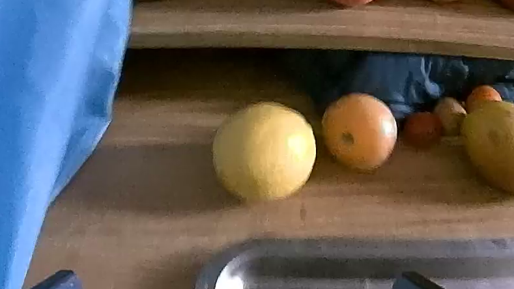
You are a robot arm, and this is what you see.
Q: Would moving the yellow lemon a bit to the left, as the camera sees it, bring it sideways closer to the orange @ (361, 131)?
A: no
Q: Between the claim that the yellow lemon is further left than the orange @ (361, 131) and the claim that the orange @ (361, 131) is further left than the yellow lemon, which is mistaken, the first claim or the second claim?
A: the second claim
